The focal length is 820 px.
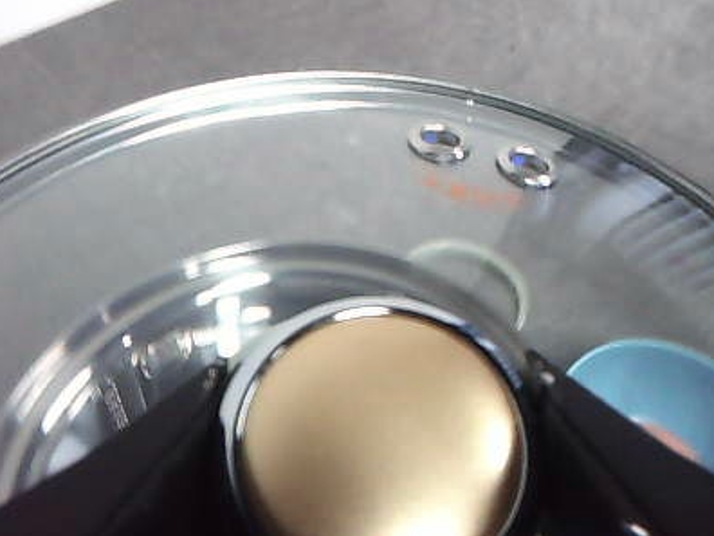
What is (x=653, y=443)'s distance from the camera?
0.326 feet

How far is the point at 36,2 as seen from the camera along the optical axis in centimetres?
70.9

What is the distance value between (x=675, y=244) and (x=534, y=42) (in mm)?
578

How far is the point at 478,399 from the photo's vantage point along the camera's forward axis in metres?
0.105

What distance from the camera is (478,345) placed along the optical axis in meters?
0.110

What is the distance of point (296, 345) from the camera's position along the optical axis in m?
0.111

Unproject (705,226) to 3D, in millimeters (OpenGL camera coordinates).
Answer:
(81, 10, -188)

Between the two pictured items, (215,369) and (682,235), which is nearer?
(215,369)

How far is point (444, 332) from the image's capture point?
0.363 feet

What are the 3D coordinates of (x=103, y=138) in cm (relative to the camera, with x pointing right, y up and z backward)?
(-6.1, 3.2, -19.9)

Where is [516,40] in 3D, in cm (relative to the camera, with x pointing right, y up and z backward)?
(14.4, 20.6, -72.6)

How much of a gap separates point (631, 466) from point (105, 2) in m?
0.759

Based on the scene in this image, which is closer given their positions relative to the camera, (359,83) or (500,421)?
(500,421)

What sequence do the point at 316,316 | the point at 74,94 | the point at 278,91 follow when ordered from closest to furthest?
the point at 316,316, the point at 278,91, the point at 74,94

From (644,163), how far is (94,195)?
13.3cm

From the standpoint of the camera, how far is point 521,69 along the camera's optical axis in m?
0.700

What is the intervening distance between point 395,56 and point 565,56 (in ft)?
0.495

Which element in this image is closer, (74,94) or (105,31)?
(74,94)

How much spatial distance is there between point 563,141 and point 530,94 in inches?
19.44

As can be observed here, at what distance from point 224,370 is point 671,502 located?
0.215ft

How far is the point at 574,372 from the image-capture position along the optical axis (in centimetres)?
45.4

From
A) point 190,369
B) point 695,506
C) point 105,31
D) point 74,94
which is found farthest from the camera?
point 105,31

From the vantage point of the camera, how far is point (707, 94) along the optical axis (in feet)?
2.243
